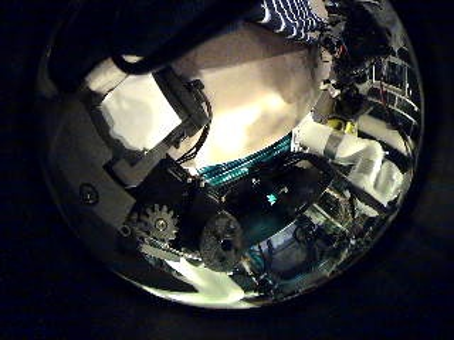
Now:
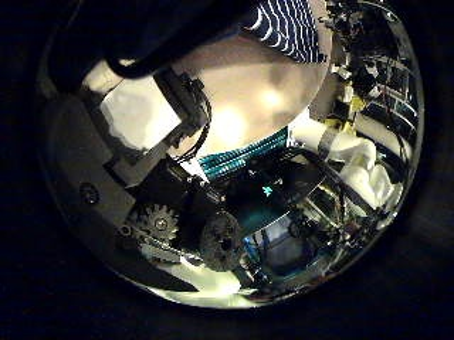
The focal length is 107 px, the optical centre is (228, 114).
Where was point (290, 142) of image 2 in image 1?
[294, 147]
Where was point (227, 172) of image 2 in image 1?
[230, 180]
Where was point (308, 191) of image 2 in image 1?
[315, 197]
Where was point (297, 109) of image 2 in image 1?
[300, 112]
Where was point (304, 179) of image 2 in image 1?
[310, 184]
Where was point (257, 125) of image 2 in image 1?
[260, 130]
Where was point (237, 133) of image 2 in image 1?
[239, 140]
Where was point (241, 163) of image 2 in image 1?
[244, 171]
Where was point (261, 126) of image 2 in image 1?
[264, 132]
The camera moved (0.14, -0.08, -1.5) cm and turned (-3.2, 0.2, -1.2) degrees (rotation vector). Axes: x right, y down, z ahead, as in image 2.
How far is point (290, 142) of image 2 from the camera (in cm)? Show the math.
Match in image 1: (294, 147)
Lens distortion: too large to triangulate
Depth by eye ≈ 38.7 cm
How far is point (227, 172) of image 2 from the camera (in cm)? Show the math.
Match in image 1: (230, 180)
Lens distortion: too large to triangulate
Depth by eye ≈ 32.3 cm
